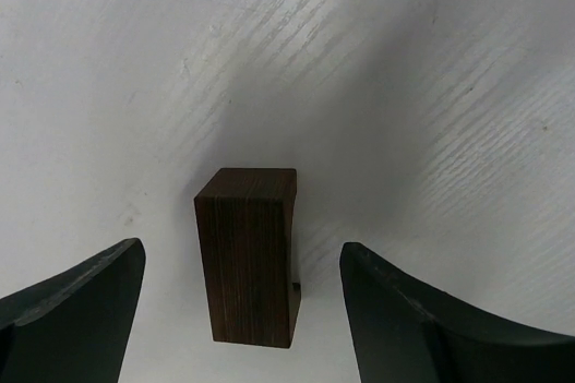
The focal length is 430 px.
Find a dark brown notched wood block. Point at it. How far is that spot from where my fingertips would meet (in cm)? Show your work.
Where the fingertips would meet: at (241, 250), depth ≈ 14.9 cm
Dark brown notched wood block: at (243, 206), depth ≈ 13.3 cm
Forward = object depth - fingertip depth = 13.3 - 14.9 = -1.6 cm
Right of the fingertips ≈ 0.1 cm
Down from the fingertips ≈ -1.6 cm
Distance = √(forward² + right² + down²) = √((-1.6)² + 0.1² + (-1.6)²) = 2.3 cm
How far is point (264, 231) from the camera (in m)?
0.14
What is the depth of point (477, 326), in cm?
7.5
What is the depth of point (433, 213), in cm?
15.1
